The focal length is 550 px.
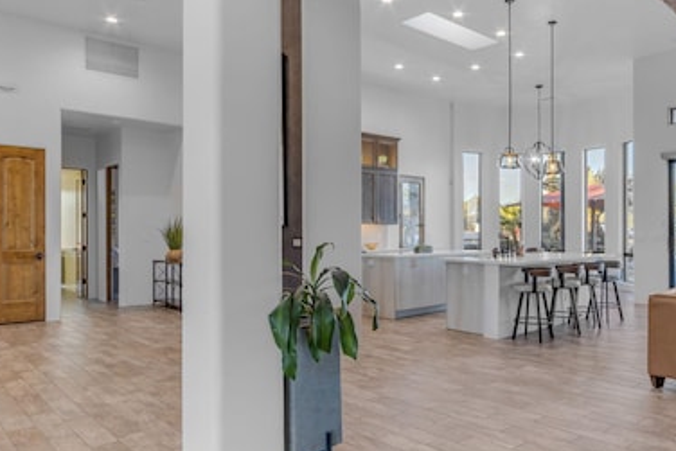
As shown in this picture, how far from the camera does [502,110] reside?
41.8ft

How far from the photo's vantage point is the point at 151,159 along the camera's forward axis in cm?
994

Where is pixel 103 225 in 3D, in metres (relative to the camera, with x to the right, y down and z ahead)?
(-4.18, 0.00, 10.62)

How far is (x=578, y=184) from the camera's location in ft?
38.1

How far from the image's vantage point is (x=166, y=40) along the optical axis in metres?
8.75

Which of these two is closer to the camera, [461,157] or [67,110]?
[67,110]

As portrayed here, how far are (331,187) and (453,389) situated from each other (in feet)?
7.65

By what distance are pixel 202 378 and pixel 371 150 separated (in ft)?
27.7

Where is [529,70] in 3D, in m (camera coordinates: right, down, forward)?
(3.44, -2.77, 9.55)

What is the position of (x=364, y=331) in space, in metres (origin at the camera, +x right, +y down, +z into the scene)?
(0.35, 1.33, 6.94)

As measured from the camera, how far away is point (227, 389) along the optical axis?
2.43 meters

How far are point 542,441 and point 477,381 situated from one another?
4.41ft

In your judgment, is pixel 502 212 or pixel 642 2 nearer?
pixel 642 2

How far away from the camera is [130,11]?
7.59 meters

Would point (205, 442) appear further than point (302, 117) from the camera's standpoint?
No

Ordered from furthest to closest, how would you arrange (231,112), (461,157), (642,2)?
(461,157), (642,2), (231,112)

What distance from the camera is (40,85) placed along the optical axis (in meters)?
8.25

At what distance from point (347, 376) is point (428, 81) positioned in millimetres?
7049

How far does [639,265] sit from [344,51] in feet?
20.8

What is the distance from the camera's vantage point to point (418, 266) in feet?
26.9

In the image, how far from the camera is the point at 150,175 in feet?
32.6

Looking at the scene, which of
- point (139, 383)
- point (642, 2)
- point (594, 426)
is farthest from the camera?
point (642, 2)

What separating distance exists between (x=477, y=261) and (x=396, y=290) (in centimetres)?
167
